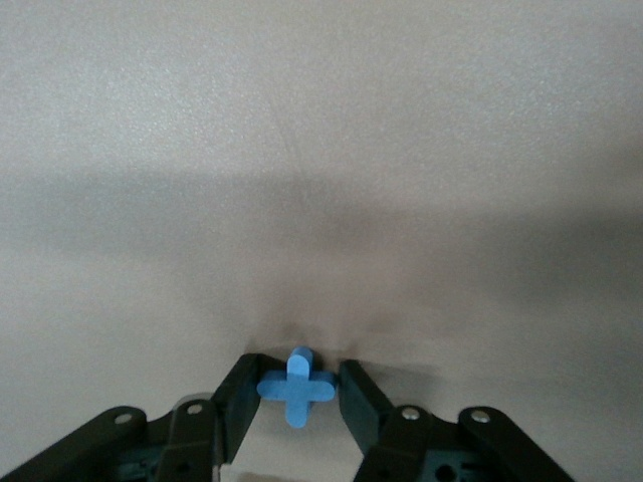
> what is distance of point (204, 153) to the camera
about 14.1 cm
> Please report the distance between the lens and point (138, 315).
about 15.6 cm
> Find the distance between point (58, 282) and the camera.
about 15.7 cm
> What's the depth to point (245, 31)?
about 13.2 cm
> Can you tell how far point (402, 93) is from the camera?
about 13.0 cm
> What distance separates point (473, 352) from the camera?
about 14.2 cm
